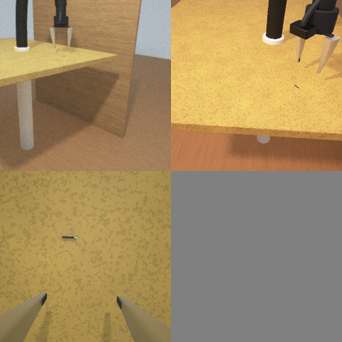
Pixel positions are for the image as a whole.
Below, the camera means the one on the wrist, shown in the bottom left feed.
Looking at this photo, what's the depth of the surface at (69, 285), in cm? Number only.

16.0

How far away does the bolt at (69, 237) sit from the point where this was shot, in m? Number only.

0.150

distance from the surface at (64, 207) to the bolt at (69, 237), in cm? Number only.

3.8

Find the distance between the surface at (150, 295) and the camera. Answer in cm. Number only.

16.0

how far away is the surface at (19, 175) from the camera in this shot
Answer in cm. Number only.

14.6

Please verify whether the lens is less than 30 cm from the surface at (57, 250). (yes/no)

Yes.

